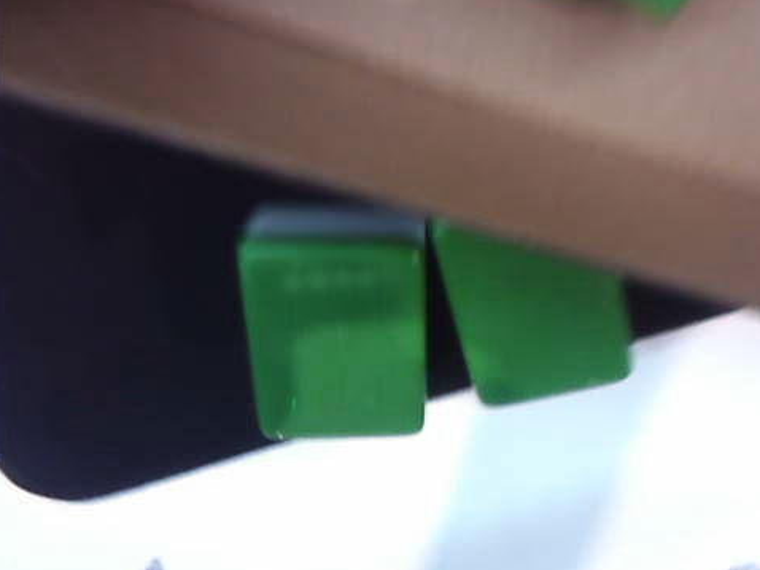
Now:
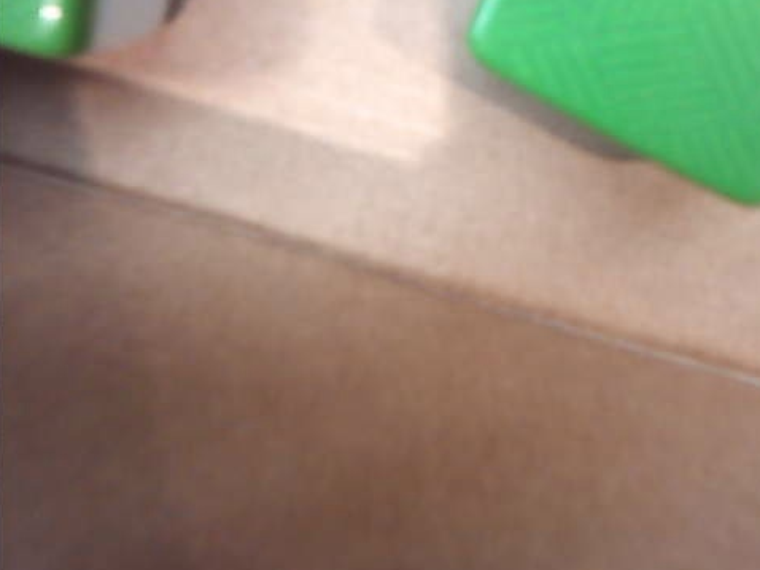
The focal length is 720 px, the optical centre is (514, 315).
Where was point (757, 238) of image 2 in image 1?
[672, 54]
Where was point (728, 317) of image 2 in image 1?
[652, 114]
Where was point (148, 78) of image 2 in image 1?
out of view
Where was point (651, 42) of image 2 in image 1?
out of view
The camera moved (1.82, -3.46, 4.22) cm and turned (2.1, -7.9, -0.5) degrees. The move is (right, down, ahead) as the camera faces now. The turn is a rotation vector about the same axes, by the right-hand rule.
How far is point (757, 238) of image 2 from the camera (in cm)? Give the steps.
In image 1: (672, 54)
Lens distortion: small
With the camera's turn undone = (672, 54) rotated by (-2.1, 7.9, 0.5) degrees = (779, 75)
Disparity in y = 75 − 238 = -163 px
Pixels from centre = 75 − 315 = -240 px
Depth = (focal length × move down − pixels from centre × move ahead) / disparity = (720 × (-3.46) − (-240) × 4.22) / (-163) = (-2491.2 − (-1012.8)) / (-163) = -1478.4 / (-163) = 9.1 cm
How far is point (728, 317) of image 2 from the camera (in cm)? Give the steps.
In image 1: (652, 114)
Lens distortion: small
With the camera's turn undone = (652, 114) rotated by (-2.1, 7.9, 0.5) degrees = (758, 137)
Disparity in y = 137 − 317 = -180 px
Pixels from centre = 137 − 315 = -178 px
Depth = (focal length × move down − pixels from centre × move ahead) / disparity = (720 × (-3.46) − (-178) × 4.22) / (-180) = (-2491.2 − (-751.16)) / (-180) = -1740.04 / (-180) = 9.7 cm
